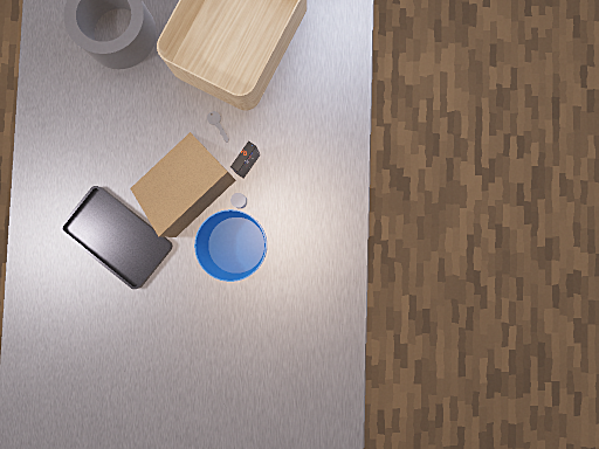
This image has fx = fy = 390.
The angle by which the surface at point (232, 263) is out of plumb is 90 deg.
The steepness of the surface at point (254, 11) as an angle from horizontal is 0 deg.
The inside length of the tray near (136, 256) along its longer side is 0.137 m.
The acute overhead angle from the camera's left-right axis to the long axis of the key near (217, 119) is 52 deg.
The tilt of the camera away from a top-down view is 3 deg.
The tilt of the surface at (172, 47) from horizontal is 89 deg.
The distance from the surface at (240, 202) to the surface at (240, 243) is 0.060 m.
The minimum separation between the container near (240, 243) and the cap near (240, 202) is 0.007 m.
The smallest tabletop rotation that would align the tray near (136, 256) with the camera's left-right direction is 38 deg.
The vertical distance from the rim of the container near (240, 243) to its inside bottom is 0.050 m.
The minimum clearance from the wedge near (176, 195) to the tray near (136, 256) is 0.010 m.
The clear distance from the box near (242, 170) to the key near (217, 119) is 0.038 m.
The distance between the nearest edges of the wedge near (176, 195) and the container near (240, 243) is 0.022 m.
